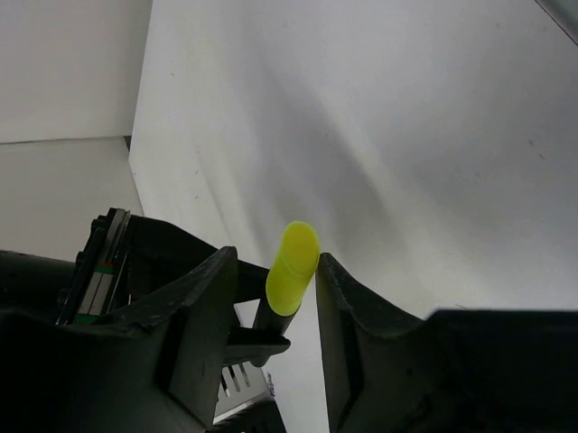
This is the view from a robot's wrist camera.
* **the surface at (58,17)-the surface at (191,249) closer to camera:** The surface at (191,249).
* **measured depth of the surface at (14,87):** 62 cm.
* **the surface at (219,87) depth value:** 39 cm.
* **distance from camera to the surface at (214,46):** 39 cm.
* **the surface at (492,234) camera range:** 18 cm.
